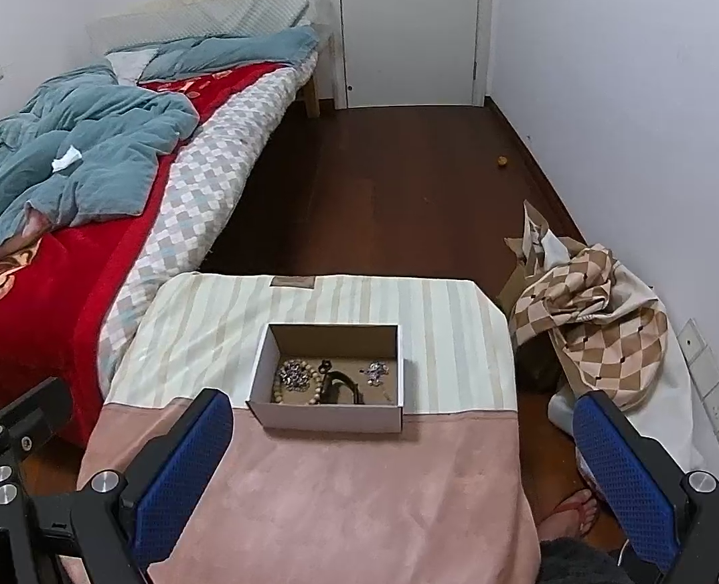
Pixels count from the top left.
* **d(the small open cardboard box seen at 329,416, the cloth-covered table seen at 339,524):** 13 cm
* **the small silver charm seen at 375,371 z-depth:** 55 cm
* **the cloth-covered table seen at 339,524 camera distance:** 41 cm
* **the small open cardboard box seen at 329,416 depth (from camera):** 47 cm
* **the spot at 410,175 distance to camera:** 178 cm
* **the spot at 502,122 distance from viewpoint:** 207 cm
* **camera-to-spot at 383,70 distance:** 222 cm
